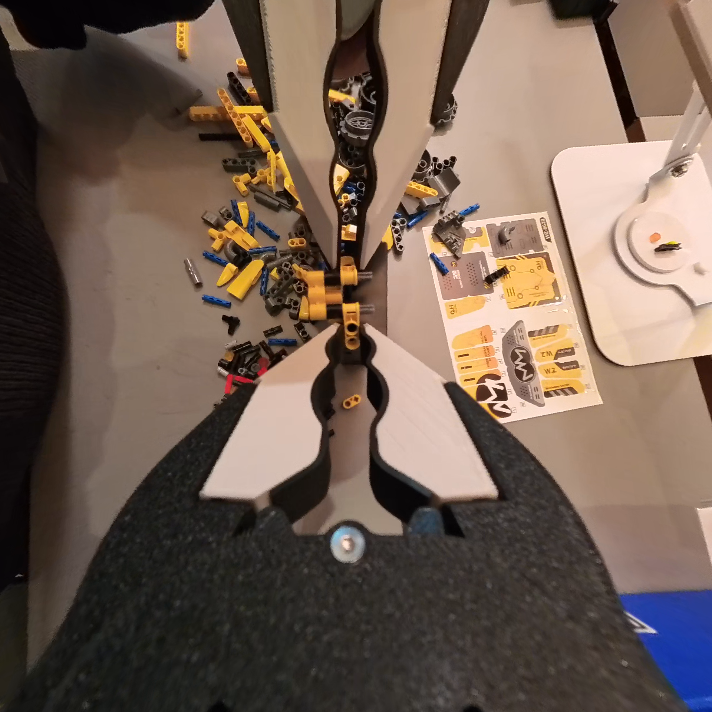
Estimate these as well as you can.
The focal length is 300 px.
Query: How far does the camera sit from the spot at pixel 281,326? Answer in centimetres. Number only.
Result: 26.2
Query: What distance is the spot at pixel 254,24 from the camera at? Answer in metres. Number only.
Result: 0.098
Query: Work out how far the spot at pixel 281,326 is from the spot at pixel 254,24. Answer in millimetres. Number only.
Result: 186
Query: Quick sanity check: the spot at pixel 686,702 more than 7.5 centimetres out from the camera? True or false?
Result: true
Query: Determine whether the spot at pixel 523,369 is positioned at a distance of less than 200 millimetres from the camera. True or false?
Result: false
